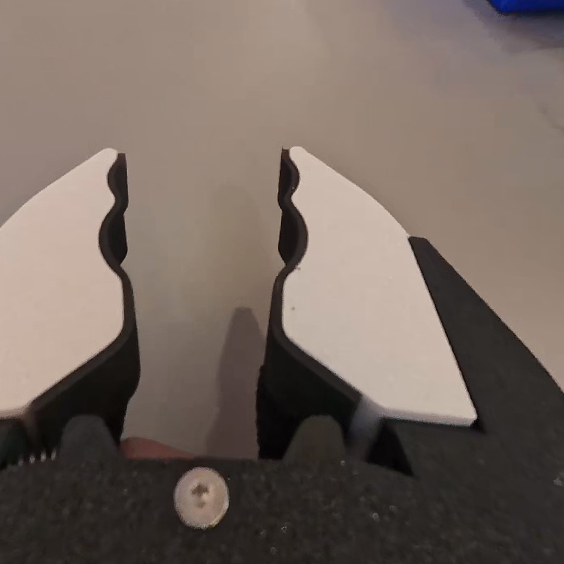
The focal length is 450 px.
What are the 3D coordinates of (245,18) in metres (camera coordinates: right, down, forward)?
(-0.022, -0.163, 0.248)

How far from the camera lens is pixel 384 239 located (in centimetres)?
9.6

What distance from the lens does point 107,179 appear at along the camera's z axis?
10.1 cm

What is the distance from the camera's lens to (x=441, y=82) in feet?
0.887

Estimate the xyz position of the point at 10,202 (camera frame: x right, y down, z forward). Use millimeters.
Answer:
(-114, -33, 170)

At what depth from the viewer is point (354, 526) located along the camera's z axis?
0.055 metres

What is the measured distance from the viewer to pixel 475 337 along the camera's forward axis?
81 mm

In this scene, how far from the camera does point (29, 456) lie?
0.066m

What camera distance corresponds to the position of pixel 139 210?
187 millimetres

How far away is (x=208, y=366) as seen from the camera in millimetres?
175

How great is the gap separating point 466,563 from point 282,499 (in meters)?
0.018

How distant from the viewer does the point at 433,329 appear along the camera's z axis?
0.265 ft

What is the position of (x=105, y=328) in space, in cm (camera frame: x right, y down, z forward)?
(-2.9, 0.7, 7.2)
